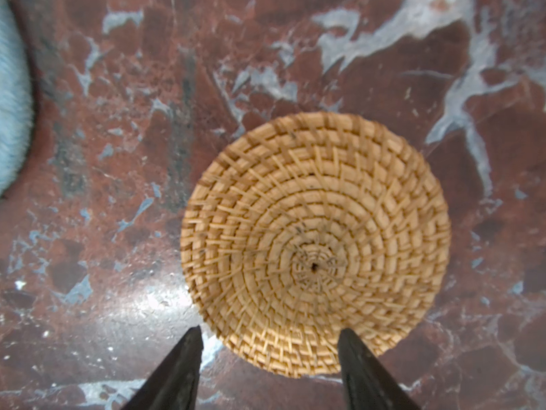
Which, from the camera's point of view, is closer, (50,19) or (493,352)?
(50,19)

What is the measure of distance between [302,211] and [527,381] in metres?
0.141

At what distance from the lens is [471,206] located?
3.73 inches

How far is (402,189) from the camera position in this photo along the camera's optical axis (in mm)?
88

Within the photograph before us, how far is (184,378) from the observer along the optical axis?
74 millimetres

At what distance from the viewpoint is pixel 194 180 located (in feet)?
0.292

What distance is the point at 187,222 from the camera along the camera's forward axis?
0.087 metres

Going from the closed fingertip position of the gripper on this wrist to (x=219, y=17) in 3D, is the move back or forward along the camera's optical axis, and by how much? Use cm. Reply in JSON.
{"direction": "back", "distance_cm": 1.8}

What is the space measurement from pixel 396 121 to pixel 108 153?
4.22 inches

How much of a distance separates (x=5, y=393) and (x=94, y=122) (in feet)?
0.460

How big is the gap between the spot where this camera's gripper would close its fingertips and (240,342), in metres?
0.014

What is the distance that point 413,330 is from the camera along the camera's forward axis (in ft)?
0.356

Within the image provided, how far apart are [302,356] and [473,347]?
0.267 feet

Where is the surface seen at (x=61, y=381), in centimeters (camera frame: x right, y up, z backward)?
(-10.5, -8.2, -11.1)

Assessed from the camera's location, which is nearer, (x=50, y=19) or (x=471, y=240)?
(x=50, y=19)

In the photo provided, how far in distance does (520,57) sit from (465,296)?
8.8 cm

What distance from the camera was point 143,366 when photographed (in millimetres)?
110

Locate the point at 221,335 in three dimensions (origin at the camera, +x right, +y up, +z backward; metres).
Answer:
(-0.023, -0.054, -0.101)

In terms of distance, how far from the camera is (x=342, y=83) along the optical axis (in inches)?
3.22

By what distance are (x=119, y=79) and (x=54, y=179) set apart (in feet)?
0.148

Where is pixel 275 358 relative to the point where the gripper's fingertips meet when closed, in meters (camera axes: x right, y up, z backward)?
(0.005, -0.014, -0.010)

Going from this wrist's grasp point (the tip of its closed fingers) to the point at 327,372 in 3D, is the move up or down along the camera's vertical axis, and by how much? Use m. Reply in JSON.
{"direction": "down", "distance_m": 0.021}

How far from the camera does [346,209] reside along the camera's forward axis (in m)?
0.090

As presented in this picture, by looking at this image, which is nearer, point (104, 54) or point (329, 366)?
point (104, 54)

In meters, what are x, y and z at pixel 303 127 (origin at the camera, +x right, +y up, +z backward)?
(0.010, 0.025, -0.081)
